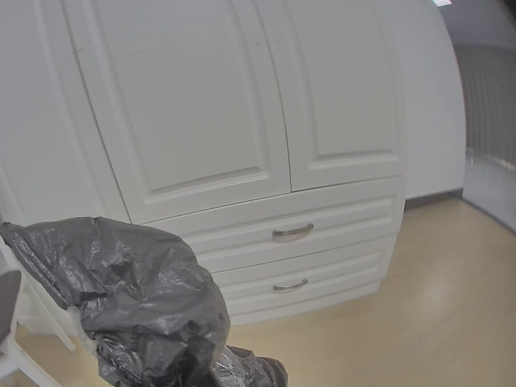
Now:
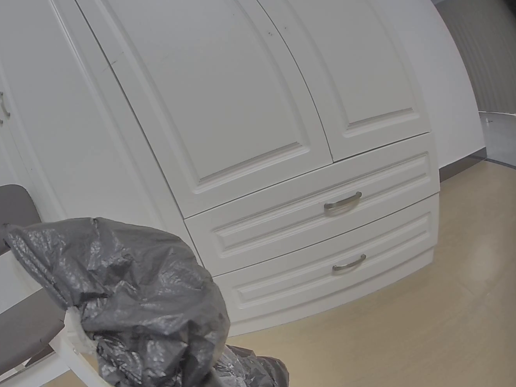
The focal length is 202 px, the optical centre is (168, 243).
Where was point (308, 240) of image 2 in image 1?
[253, 260]
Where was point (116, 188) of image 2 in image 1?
[70, 186]
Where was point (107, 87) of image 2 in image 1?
[69, 78]
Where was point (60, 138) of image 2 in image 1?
[17, 126]
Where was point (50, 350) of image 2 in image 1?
out of view
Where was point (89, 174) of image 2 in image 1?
[43, 168]
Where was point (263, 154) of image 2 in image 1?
[220, 174]
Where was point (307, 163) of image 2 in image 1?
[264, 190]
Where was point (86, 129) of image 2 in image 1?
[43, 121]
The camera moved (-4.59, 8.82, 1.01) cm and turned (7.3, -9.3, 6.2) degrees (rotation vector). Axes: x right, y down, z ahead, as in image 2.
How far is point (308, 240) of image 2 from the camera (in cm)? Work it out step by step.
In image 1: (253, 260)
Lens distortion: too large to triangulate
Depth by eye ≈ 45.8 cm
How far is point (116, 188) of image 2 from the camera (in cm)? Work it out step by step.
In image 1: (70, 186)
Lens distortion: too large to triangulate
Depth by eye ≈ 51.5 cm
